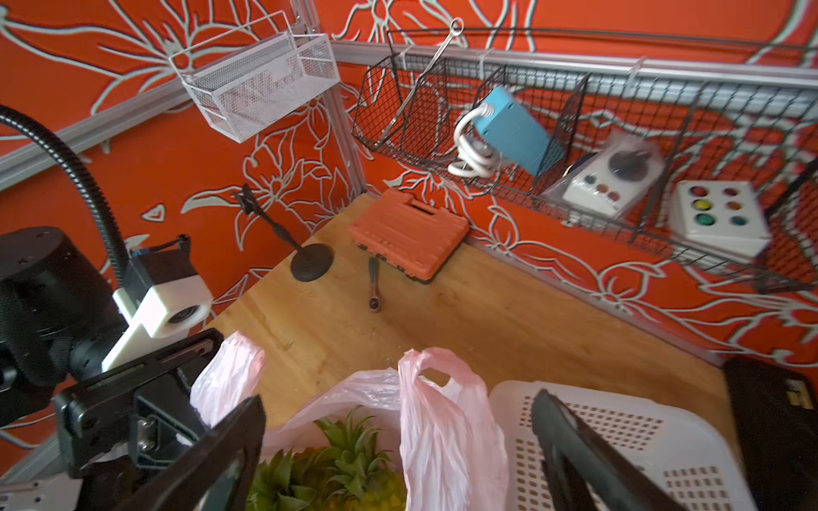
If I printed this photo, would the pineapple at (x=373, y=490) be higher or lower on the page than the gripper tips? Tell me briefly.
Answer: In the photo, the pineapple at (x=373, y=490) appears lower than the gripper tips.
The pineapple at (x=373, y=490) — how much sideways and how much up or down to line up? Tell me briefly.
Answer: Shift it 3.5 cm to the left and 32.2 cm down.
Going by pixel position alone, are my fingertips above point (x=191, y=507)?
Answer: Yes.
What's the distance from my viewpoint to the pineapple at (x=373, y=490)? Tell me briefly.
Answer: It's 35.6 cm away.
